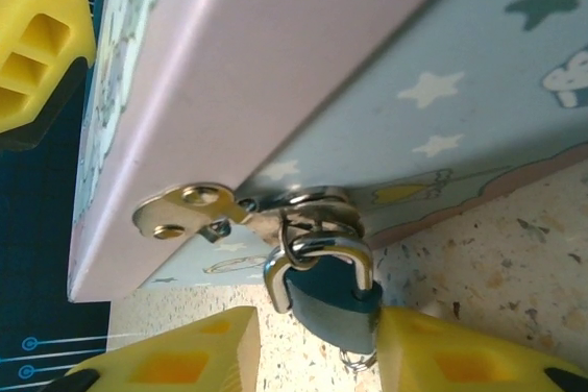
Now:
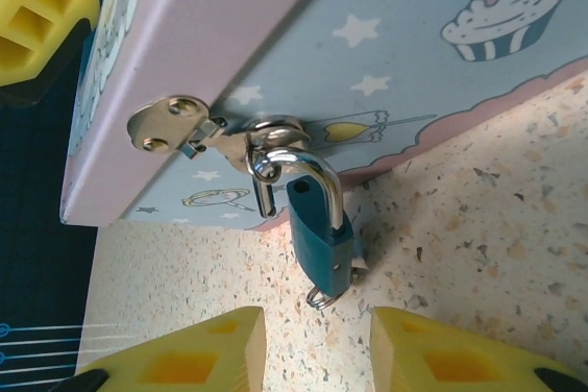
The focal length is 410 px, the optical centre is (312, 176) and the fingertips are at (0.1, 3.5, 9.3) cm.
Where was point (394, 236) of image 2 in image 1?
[426, 285]
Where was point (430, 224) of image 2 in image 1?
[467, 277]
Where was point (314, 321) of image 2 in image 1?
[341, 368]
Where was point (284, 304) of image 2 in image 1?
[308, 345]
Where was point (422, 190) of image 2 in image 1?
[457, 237]
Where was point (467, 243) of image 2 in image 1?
[513, 304]
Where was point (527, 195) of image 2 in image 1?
[584, 257]
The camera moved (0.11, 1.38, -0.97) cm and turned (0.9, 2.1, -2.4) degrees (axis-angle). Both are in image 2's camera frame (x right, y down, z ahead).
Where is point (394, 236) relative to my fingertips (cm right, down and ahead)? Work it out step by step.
Same point in image 1: (426, 285)
Lens distortion: small
With the camera's turn undone = (426, 285) rotated by (-0.9, -2.1, 2.4) degrees = (406, 295)
Disparity in y = 295 - 236 = 59 px
Pixels from centre = 295 - 176 = 119 px
Depth = (focal length × move down - pixels from centre × move ahead) / disparity = (410 × 1.38 - 119 × (-0.97)) / 59 = (565.8 - (-115.43)) / 59 = 681.23 / 59 = 11.5 cm
Right of the camera = (x - centre x) × depth / focal length = (394 - 312) × 11.5 / 410 = 2.3 cm
Down from the camera = (y - centre y) × depth / focal length = (236 - 176) × 11.5 / 410 = 1.7 cm
From the fingertips = (right, down, depth) - fingertips = (2.3, 1.7, 11.5) - (0.1, 3.5, 9.3) = (2.2, -1.8, 2.2) cm
Is that point where the fingertips would close? no
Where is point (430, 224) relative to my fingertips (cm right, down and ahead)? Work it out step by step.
Same point in image 1: (467, 277)
Lens distortion: small
With the camera's turn undone = (467, 277) rotated by (-0.9, -2.1, 2.4) degrees = (446, 289)
Disparity in y = 289 - 224 = 65 px
Pixels from centre = 289 - 176 = 113 px
Depth = (focal length × move down - pixels from centre × move ahead) / disparity = (410 × 1.38 - 113 × (-0.97)) / 65 = (565.8 - (-109.61)) / 65 = 675.41 / 65 = 10.4 cm
Right of the camera = (x - centre x) × depth / focal length = (430 - 312) × 10.4 / 410 = 3.0 cm
Down from the camera = (y - centre y) × depth / focal length = (224 - 176) × 10.4 / 410 = 1.2 cm
From the fingertips = (right, down, depth) - fingertips = (3.0, 1.2, 10.4) - (0.1, 3.5, 9.3) = (2.9, -2.3, 1.1) cm
Is that point where the fingertips would close? no
